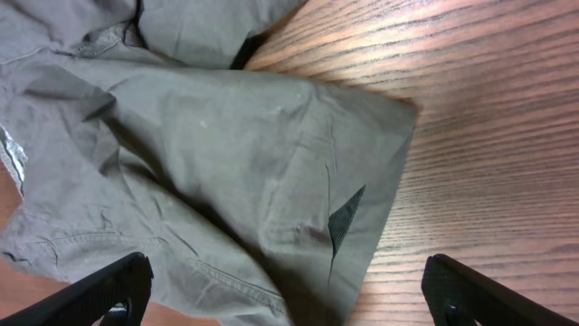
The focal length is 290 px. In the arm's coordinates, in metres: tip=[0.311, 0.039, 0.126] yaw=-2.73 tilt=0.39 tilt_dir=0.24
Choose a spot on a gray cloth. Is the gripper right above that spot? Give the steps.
Gray cloth: pixel (197, 166)
Going straight down, the gripper lands at: (355, 153)
Gap right in the image ≈ -0.126 m
Gap up in the image ≈ -0.024 m
Image right, in the arm's axes = (cos(yaw), sin(yaw)) = (cos(-2.73), sin(-2.73)) = (-0.916, -0.400)
Image up, in the arm's axes = (-sin(yaw), cos(yaw)) = (0.400, -0.916)
Move = gap right × image right + gap up × image up = -0.126 × (-0.916, -0.400) + (-0.024) × (0.400, -0.916) = (0.106, 0.072) m
New position = tip + move = (0.311, 0.039) + (0.106, 0.072) = (0.417, 0.111) m
Length of the move = √(0.106² + 0.072²) = 0.128 m
Lined up (within 0.02 m)? 0.128 ≥ 0.02, so no
